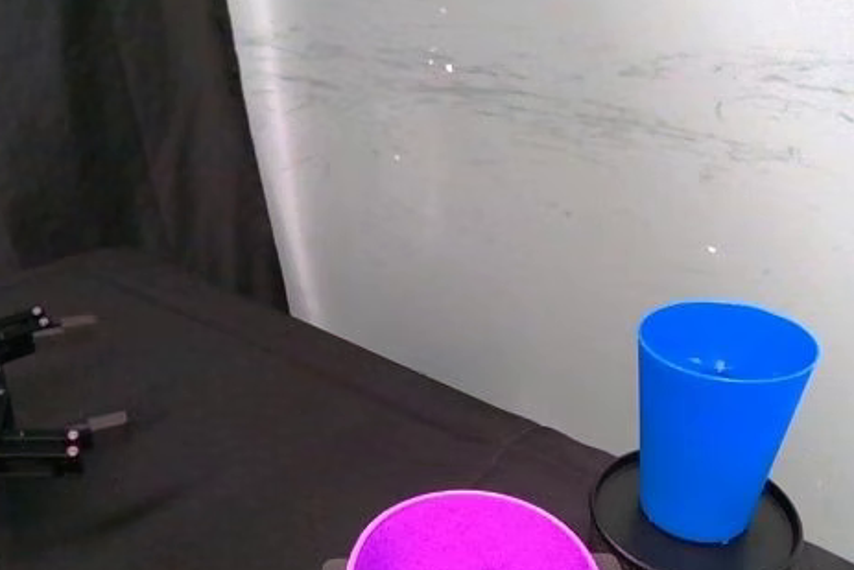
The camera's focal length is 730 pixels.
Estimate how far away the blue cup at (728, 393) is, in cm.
29.0
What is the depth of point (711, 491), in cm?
27.2
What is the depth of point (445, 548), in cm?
16.7
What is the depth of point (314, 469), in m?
0.49
